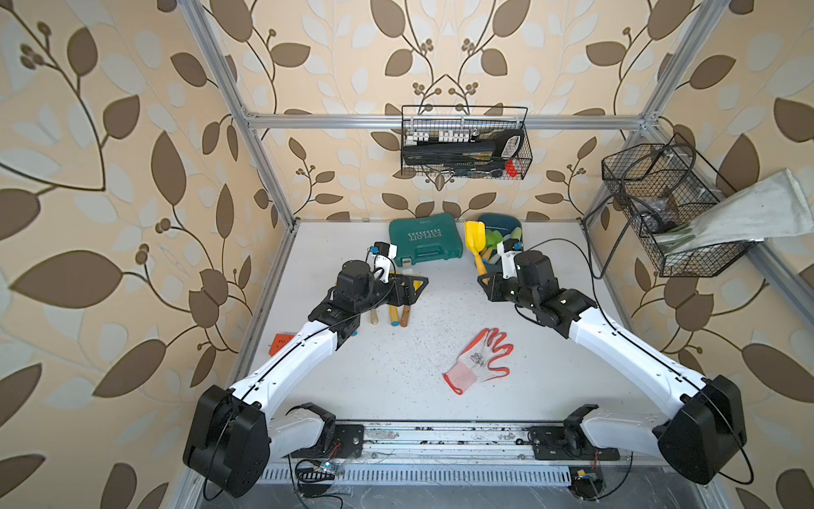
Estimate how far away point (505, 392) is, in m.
0.834
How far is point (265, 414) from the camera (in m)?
0.430
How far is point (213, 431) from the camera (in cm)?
44.4
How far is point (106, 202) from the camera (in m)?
0.553
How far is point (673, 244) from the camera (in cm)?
68.2
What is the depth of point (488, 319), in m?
0.972
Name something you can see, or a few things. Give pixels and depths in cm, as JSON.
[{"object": "grey cloth bag", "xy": [775, 205], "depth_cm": 58.1}, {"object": "red white work glove", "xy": [472, 367], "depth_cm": 86.1}]
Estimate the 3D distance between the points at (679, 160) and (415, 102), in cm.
70.5
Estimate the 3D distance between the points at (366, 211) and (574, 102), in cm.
78.6
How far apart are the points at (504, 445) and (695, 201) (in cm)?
74.2
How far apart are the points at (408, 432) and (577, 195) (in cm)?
98.7
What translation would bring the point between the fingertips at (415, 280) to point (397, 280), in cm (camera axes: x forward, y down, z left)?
-9.9, -1.0, 3.9
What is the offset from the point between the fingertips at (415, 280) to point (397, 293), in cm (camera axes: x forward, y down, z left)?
-10.1, 2.0, 3.9
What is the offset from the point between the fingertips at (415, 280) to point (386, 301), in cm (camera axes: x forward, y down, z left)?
-8.7, 3.9, 6.4
